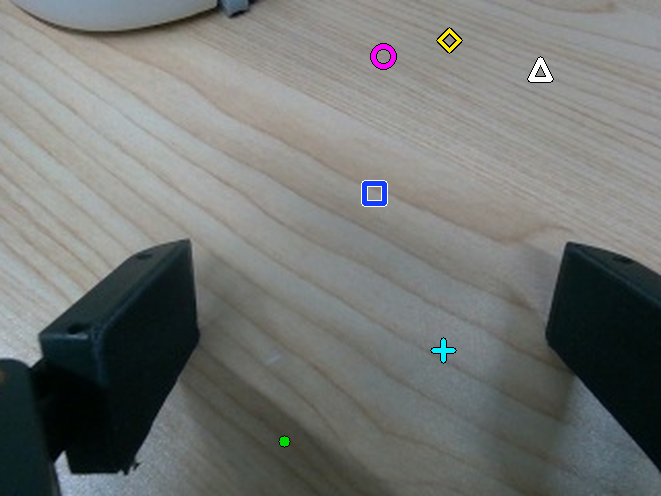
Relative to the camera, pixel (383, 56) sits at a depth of 0.17 m.
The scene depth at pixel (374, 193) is 0.14 m.
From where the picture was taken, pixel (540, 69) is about 0.16 m away.
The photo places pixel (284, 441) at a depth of 0.10 m.
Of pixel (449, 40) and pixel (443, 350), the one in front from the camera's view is pixel (443, 350).
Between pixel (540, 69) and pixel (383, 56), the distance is 0.06 m.
